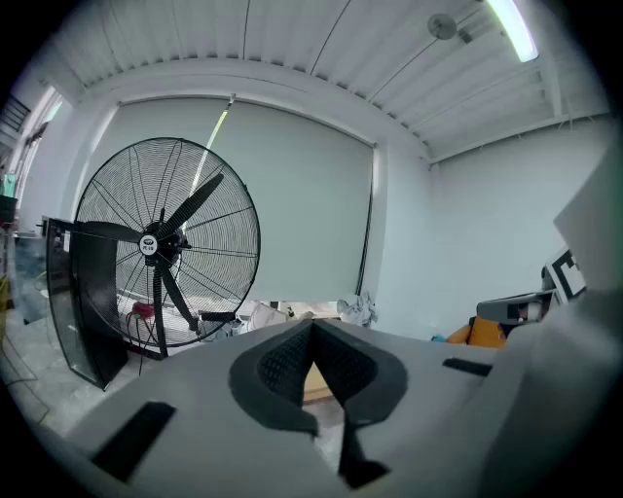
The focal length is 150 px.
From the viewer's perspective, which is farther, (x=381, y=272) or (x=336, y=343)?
(x=381, y=272)

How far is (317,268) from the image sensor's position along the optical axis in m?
1.39

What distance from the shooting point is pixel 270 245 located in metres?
1.21

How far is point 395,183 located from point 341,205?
2.308ft

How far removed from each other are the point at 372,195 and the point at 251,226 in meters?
1.52

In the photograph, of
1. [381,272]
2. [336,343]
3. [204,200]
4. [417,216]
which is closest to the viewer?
[336,343]

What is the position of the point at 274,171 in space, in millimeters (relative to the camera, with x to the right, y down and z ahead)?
(-331, -680, 1211)

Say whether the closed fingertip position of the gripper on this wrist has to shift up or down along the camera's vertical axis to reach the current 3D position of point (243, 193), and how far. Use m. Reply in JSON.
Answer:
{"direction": "up", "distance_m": 0.259}

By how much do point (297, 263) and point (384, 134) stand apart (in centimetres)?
191.3

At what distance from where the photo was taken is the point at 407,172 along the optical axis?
5.042 feet

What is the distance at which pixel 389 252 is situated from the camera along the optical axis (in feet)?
4.52

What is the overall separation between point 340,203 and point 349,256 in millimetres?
561

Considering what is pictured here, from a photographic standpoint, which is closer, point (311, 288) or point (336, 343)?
point (336, 343)

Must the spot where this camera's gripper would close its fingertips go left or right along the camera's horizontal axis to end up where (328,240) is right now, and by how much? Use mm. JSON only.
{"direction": "right", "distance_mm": 164}

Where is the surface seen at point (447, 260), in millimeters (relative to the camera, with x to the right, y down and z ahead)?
(1724, 166, 1454)

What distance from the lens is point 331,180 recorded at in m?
1.42

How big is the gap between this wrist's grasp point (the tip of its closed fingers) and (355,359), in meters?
0.05

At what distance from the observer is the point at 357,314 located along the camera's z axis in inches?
46.85

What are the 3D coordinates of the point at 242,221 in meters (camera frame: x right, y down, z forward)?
(-0.265, -0.101, 0.537)

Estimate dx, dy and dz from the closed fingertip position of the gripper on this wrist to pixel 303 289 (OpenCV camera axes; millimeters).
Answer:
(-80, 342, 1223)

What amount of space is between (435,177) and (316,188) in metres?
1.91

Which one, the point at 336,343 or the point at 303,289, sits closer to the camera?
the point at 336,343

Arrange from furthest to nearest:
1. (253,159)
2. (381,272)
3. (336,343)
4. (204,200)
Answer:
(381,272) → (253,159) → (204,200) → (336,343)

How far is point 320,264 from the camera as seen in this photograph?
139.3cm

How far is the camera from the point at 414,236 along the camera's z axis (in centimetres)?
152.6

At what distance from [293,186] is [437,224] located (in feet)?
6.38

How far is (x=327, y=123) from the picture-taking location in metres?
1.38
